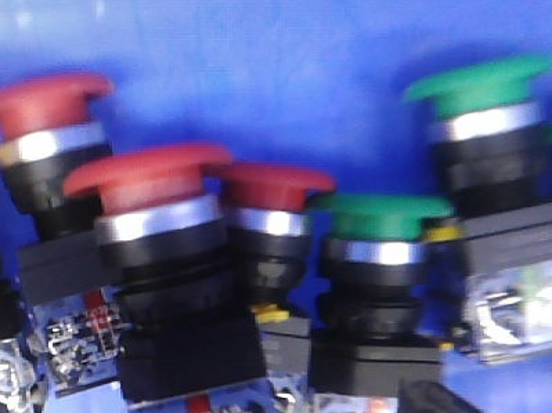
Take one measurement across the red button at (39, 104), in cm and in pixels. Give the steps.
Physical span ≈ 1.1 cm
Edges: (34, 80), (46, 129)
Span in pixels = √((46 − 34)² + (129 − 80)²) = 50 px
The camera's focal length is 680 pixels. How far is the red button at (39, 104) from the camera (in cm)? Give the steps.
Depth = focal length × physical span ÷ span in pixels = 680 × 1.1 ÷ 50 = 15.0 cm
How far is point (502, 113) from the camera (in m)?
0.163
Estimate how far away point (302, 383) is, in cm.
16.4
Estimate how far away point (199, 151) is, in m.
0.131
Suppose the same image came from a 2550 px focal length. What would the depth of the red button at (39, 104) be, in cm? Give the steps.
Depth = focal length × physical span ÷ span in pixels = 2550 × 1.1 ÷ 50 = 56.1 cm
